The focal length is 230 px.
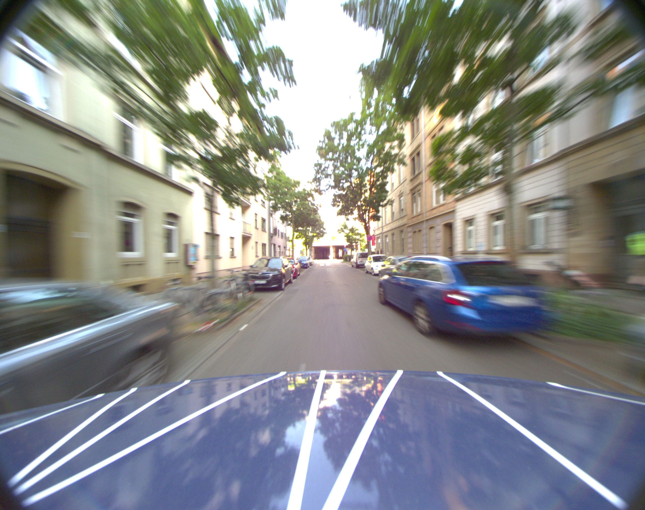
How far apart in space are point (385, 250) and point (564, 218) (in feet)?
77.7

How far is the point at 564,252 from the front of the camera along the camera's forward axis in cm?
767

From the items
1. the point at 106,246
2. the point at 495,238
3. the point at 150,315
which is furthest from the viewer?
the point at 495,238

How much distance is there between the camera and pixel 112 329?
223 centimetres

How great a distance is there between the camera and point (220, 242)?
14.4 m

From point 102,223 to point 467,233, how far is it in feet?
54.4

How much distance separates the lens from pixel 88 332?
6.55ft

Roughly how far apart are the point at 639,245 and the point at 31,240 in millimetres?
15913

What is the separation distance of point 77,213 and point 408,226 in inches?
852

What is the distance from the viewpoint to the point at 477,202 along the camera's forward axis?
1222 cm

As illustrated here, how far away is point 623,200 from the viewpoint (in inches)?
281

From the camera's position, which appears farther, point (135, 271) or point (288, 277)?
point (288, 277)

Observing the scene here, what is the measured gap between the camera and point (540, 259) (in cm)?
871

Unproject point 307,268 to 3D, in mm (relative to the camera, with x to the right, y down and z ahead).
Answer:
(-1967, 1297, 26699)

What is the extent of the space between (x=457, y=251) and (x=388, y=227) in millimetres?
15629

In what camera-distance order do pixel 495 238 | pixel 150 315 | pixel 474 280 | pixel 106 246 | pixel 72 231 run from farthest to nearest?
1. pixel 495 238
2. pixel 106 246
3. pixel 72 231
4. pixel 474 280
5. pixel 150 315

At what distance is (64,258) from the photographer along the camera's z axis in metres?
5.88

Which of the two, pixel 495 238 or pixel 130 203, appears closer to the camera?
pixel 130 203

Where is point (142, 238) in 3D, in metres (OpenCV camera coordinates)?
(-6.66, -0.69, 8.32)

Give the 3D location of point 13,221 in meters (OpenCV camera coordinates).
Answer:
(-8.44, -0.98, 6.17)

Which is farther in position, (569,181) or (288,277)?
(288,277)

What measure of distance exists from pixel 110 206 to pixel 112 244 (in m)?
1.19

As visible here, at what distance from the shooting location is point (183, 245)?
10679 millimetres
